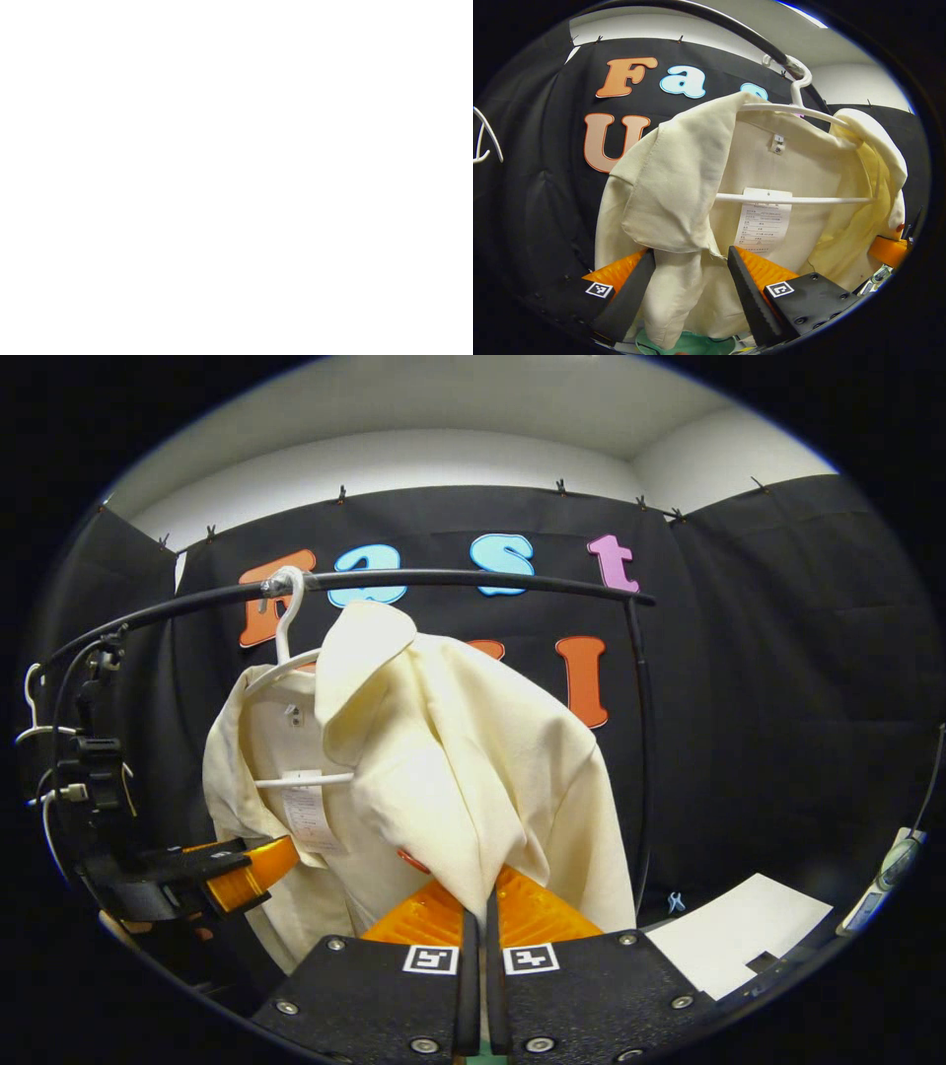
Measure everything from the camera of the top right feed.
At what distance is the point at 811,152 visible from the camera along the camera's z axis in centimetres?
13.6

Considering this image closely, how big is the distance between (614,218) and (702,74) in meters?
0.911

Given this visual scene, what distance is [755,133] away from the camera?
0.131 metres

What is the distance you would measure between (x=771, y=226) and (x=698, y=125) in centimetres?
11.5

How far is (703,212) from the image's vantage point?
105 mm

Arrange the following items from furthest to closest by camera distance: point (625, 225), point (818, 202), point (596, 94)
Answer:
point (596, 94), point (818, 202), point (625, 225)

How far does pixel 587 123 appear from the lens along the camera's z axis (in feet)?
1.805

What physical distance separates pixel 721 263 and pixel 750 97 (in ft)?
0.567

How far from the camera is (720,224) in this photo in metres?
0.129

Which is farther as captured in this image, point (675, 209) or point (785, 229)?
point (785, 229)

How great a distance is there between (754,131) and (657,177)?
93 millimetres

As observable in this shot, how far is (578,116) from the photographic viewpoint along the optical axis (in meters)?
0.535

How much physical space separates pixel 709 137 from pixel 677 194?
50 millimetres

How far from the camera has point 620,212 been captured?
0.347ft

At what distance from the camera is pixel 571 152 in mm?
578

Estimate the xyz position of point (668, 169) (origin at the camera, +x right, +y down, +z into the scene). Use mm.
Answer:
(-26, -6, 98)

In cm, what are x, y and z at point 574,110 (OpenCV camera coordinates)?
(-69.7, -41.2, 52.5)

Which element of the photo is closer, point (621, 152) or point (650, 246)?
point (650, 246)

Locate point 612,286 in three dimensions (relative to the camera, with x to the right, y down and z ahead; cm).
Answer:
(-5.3, 7.2, 5.6)

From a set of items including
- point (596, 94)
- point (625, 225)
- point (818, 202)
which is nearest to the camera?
point (625, 225)

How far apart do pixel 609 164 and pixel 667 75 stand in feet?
1.982

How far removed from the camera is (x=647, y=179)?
9.5cm

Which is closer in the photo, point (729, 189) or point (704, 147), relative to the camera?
point (704, 147)
